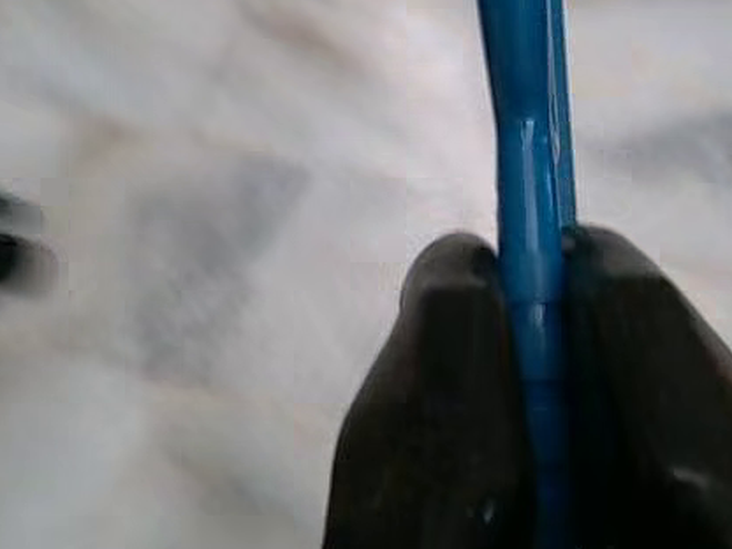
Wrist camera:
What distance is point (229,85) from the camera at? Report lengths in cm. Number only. 78.6
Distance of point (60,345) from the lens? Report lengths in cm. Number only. 74.6
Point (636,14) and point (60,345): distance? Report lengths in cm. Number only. 70.3
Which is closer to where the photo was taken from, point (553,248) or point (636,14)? point (553,248)
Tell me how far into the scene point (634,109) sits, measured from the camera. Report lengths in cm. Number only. 73.2
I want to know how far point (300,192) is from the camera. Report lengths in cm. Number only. 75.0
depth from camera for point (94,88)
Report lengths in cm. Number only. 79.8
